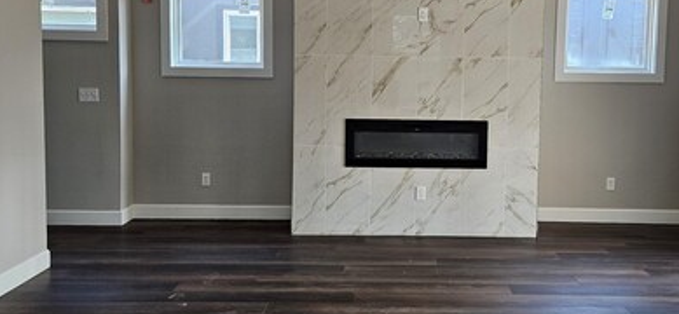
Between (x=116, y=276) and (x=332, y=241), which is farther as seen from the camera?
(x=332, y=241)

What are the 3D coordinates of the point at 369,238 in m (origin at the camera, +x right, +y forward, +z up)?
(0.27, 5.77, -0.72)

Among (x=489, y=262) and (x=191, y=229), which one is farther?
(x=191, y=229)

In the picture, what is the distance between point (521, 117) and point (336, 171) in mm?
1740

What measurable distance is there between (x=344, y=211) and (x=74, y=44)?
2.90m

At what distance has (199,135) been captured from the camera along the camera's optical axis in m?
6.46

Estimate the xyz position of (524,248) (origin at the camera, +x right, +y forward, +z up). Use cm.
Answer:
(157, 539, -78)

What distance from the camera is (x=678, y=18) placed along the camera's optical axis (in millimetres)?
5915

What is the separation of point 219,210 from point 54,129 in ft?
5.43

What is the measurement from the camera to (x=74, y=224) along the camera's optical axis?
6.30 meters

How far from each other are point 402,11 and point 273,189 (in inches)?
86.0

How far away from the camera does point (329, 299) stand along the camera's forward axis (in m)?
4.19

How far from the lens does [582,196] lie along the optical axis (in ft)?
20.7

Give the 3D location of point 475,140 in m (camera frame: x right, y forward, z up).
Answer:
(1.24, 5.75, 0.15)

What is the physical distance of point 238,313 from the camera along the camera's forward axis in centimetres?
396

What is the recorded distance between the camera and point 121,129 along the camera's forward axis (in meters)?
6.15

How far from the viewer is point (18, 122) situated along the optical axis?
443 cm

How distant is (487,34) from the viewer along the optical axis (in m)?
5.60

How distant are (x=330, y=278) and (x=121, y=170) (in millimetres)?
2641

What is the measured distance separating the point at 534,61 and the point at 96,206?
4.25m

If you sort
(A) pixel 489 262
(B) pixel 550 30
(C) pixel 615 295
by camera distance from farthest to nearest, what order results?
1. (B) pixel 550 30
2. (A) pixel 489 262
3. (C) pixel 615 295

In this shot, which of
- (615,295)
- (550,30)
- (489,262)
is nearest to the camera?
(615,295)
